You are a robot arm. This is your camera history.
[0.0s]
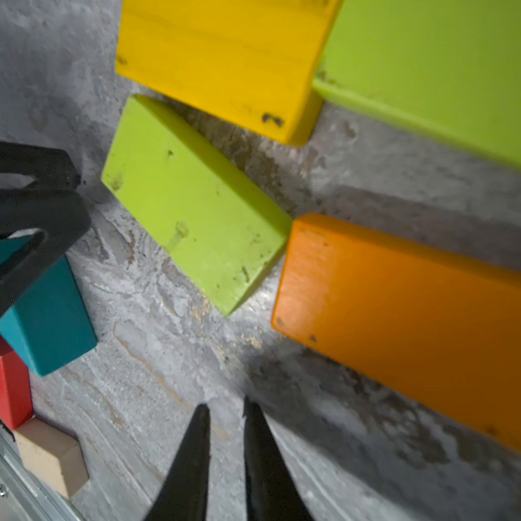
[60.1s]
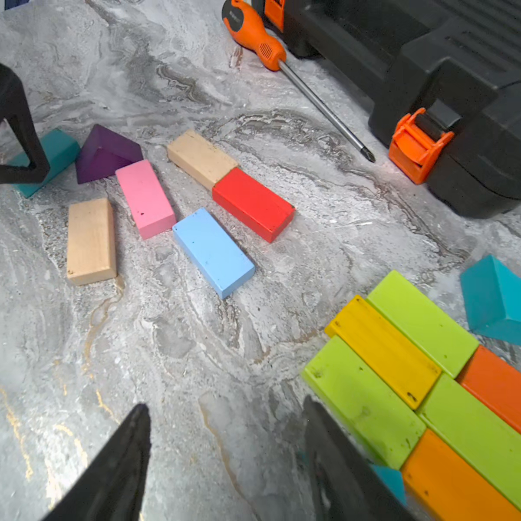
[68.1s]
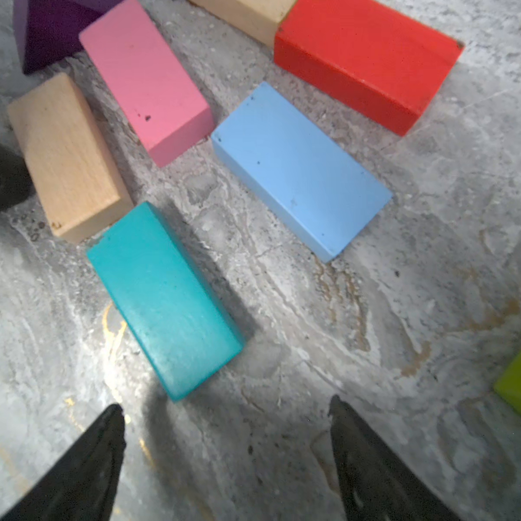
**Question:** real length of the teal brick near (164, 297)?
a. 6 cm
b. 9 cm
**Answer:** a

